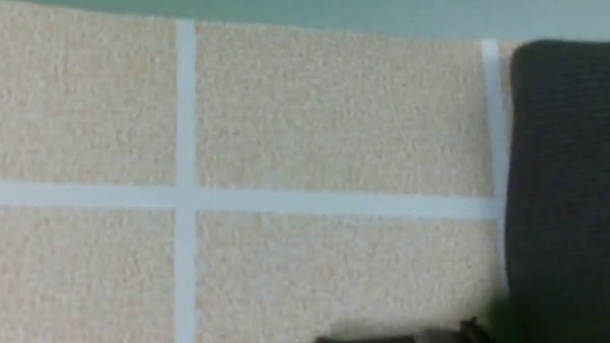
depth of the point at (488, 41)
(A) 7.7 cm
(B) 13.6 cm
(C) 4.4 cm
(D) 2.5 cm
B
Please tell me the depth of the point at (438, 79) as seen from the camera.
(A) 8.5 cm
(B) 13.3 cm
B
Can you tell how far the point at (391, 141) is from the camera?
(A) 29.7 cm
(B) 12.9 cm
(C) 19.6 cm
B
